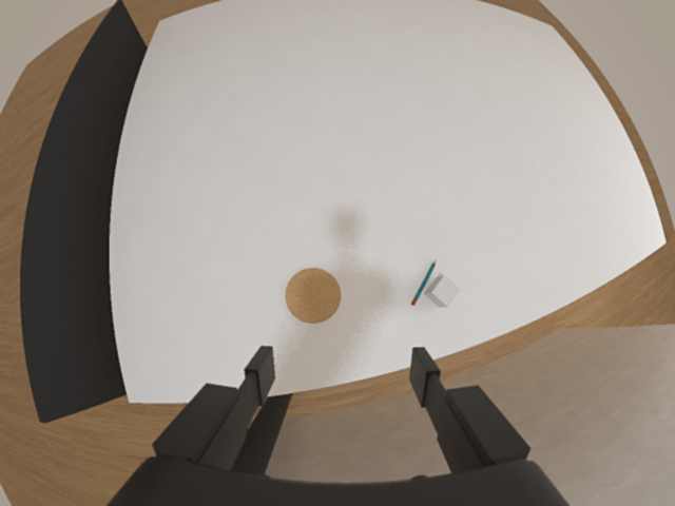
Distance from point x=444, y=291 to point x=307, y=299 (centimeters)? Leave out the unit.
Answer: 22.2
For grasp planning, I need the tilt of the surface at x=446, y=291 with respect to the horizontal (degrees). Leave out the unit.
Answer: 0
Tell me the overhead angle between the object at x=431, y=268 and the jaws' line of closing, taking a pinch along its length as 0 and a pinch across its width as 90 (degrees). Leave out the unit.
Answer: 59
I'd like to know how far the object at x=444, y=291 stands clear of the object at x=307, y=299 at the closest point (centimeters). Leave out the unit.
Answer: 14.2
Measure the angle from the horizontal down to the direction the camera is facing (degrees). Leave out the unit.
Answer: 78
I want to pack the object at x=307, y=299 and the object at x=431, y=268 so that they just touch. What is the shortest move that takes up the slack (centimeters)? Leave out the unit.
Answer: 11.8
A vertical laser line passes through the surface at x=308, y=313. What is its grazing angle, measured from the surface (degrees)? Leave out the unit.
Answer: 90
